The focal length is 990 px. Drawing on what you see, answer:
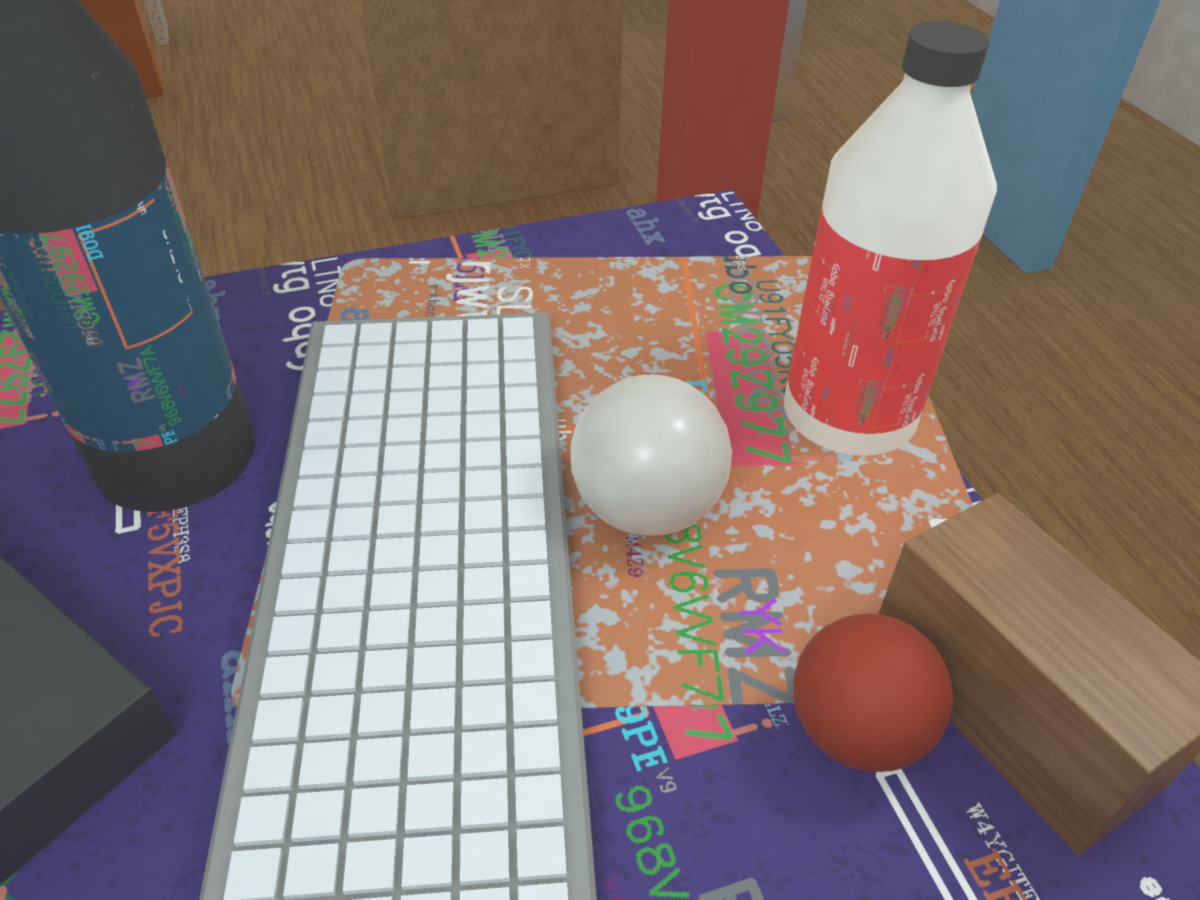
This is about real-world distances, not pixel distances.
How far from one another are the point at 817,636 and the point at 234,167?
244.2 cm

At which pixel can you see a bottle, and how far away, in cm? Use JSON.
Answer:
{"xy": [893, 251], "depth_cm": 40.9}

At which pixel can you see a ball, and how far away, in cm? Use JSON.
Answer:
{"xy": [650, 455], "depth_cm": 40.3}

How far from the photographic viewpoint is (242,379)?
20.67 inches

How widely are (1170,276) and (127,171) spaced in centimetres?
234.5

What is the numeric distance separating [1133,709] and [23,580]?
407 mm

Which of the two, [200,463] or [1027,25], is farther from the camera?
[1027,25]

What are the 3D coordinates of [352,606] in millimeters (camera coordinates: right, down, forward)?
(-101, 64, 402)

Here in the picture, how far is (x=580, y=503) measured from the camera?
18.34 inches

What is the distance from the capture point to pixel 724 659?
1.334 feet

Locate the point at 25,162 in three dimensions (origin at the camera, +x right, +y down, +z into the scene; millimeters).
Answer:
(-194, -97, 334)

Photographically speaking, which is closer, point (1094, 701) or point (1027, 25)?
point (1094, 701)

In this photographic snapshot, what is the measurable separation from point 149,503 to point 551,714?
0.723 feet

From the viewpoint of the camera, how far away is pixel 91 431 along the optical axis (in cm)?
42.3

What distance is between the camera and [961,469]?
1759 millimetres

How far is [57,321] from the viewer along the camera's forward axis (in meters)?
0.380

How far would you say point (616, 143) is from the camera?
92.40 inches

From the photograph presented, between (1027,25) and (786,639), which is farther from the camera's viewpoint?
(1027,25)

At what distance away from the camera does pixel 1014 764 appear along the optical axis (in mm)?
363
